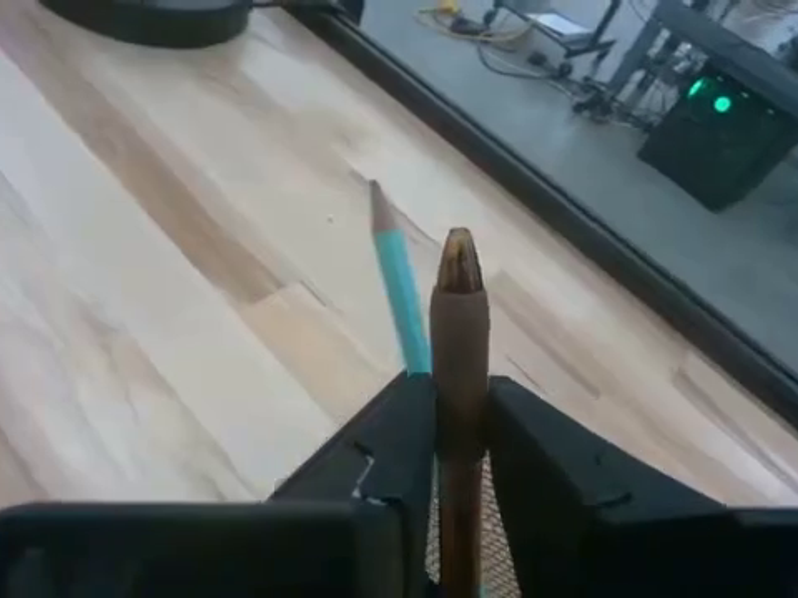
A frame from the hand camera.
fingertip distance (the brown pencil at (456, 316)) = 1 in.
